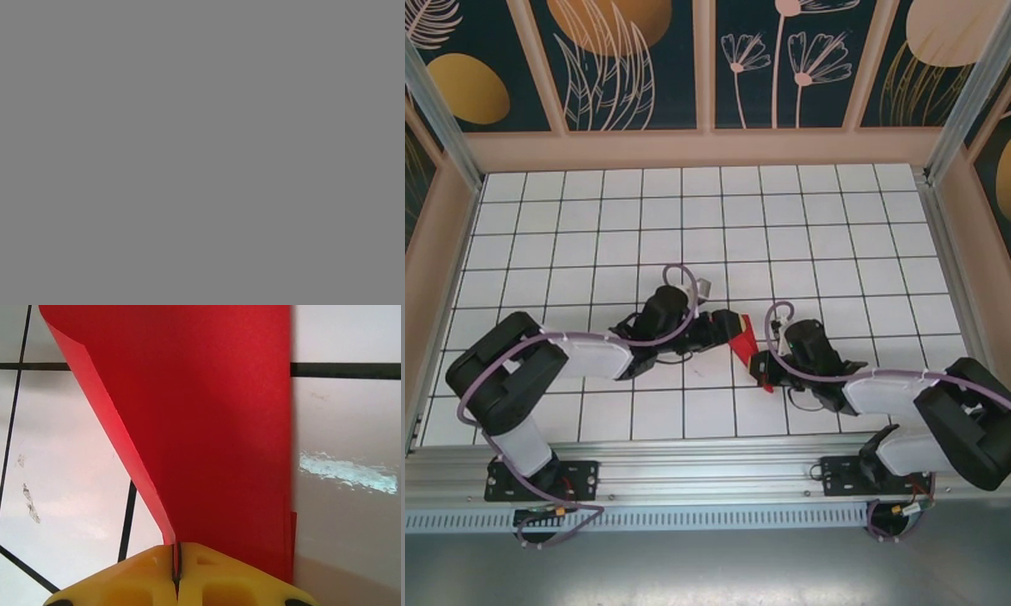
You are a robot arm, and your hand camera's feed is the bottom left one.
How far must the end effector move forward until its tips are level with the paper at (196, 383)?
33mm.
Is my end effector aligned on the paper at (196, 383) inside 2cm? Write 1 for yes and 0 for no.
0
